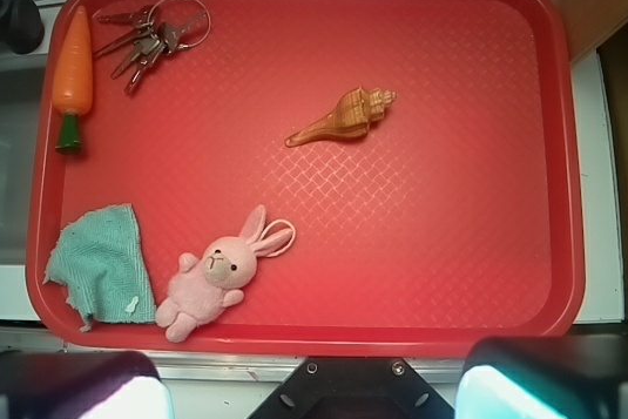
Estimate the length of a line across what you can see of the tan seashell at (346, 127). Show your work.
Actual size: about 2.8 cm
Edge pixels: (333, 109), (355, 139)
Apparent size = sqrt((355 - 333)^2 + (139 - 109)^2) = 37 px
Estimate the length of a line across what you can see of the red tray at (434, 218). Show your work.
Actual size: about 41.8 cm
Edge pixels: (35, 160), (578, 160)
Apparent size = 578 - 35 = 543 px
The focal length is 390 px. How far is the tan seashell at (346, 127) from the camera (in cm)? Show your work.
Depth = focal length * actual size / apparent size = 390 * 2.8 / 37 = 29.5 cm
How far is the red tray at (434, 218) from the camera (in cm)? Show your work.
Depth = focal length * actual size / apparent size = 390 * 41.8 / 543 = 30.0 cm
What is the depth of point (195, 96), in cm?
30.8
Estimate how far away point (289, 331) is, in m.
0.283
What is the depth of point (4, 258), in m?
0.313
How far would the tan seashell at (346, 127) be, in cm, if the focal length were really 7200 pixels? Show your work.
Depth = focal length * actual size / apparent size = 7200 * 2.8 / 37 = 544.9 cm
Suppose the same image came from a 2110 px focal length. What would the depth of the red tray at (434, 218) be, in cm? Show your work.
Depth = focal length * actual size / apparent size = 2110 * 41.8 / 543 = 162.4 cm
